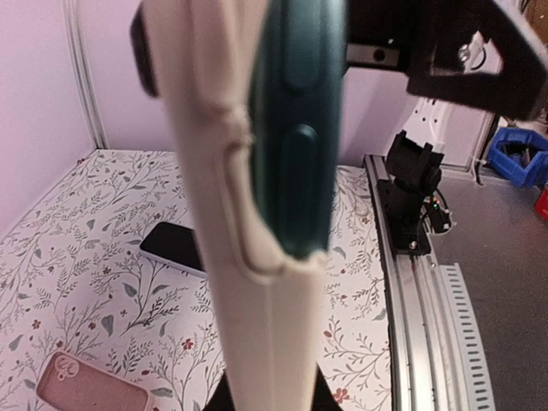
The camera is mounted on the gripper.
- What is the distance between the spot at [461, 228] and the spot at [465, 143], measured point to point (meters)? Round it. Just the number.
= 0.26
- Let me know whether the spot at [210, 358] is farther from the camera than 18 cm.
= yes
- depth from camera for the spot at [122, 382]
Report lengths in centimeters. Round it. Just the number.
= 26
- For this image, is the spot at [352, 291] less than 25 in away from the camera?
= yes
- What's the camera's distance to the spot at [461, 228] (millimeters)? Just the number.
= 463
